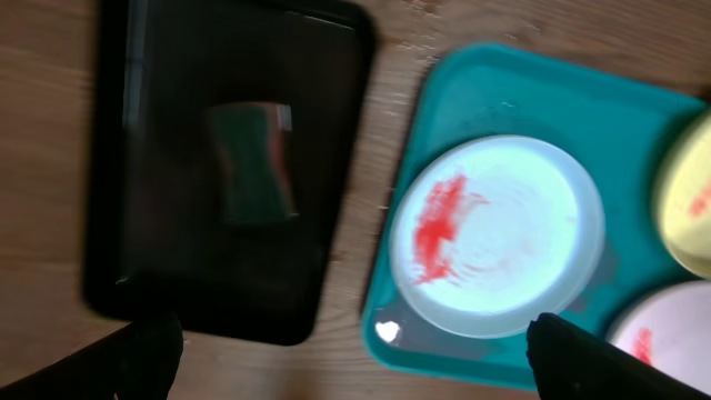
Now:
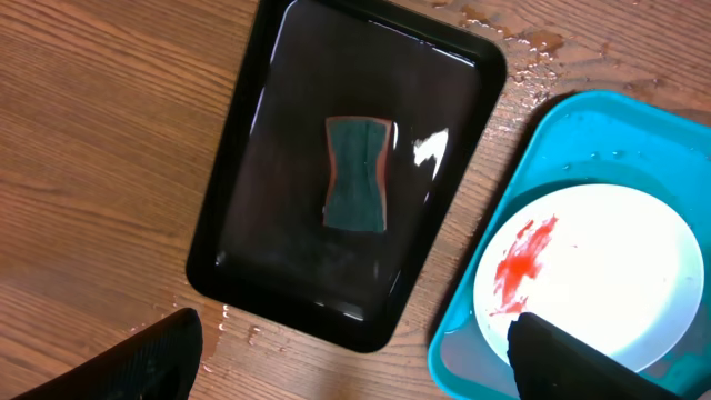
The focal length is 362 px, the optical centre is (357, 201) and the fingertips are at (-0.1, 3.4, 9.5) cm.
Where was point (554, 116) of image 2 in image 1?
[442, 75]
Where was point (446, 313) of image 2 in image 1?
[370, 290]
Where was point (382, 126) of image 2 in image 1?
[265, 110]
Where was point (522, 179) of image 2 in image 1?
[423, 143]
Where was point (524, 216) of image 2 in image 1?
[431, 179]
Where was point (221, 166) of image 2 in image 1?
[100, 177]
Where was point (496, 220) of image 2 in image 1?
[402, 189]
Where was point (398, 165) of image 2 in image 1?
[294, 147]
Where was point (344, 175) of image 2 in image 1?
[236, 168]
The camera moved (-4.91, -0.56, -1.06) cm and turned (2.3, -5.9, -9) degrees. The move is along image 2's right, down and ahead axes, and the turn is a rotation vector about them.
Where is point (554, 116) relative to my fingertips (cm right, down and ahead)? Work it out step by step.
Same point in image 1: (442, 75)
Lens distortion: small
With the camera's turn undone = (442, 75) rotated by (-2.3, 5.9, 9) degrees = (499, 105)
Disparity in x = 499 - 554 = -55 px
Pixels from centre = 499 - 357 = 142 px
Depth = (focal length * move right - pixels from centre * move ahead) / disparity = (362 * (-4.91) - 142 * (-1.06)) / (-55) = (-1777.42 - (-150.52)) / (-55) = -1626.9 / (-55) = 29.6 cm
Right of the camera ≈ 16.3 cm
Down from the camera ≈ -7.0 cm
From the fingertips = (right, down, depth) - fingertips = (16.3, -7.0, 29.6) - (-0.1, 3.4, 9.5) = (16.4, -10.4, 20.1) cm
Between the fingers? no
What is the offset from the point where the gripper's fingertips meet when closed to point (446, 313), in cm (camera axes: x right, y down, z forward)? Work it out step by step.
Same point in image 1: (370, 290)
Lens distortion: small
With the camera's turn undone = (370, 290) rotated by (-2.3, 5.9, 9) degrees = (392, 310)
Disparity in x = 392 - 446 = -54 px
Pixels from centre = 392 - 357 = 35 px
Depth = (focal length * move right - pixels from centre * move ahead) / disparity = (362 * (-4.91) - 35 * (-1.06)) / (-54) = (-1777.42 - (-37.1)) / (-54) = -1740.32 / (-54) = 32.2 cm
Right of the camera = (x - centre x) * depth / focal length = (446 - 357) * 32.2 / 362 = 7.9 cm
Down from the camera = (y - centre y) * depth / focal length = (313 - 201) * 32.2 / 362 = 10.0 cm
From the fingertips = (right, down, depth) - fingertips = (7.9, 10.0, 32.2) - (-0.1, 3.4, 9.5) = (8.0, 6.6, 22.7) cm
Between the fingers? no
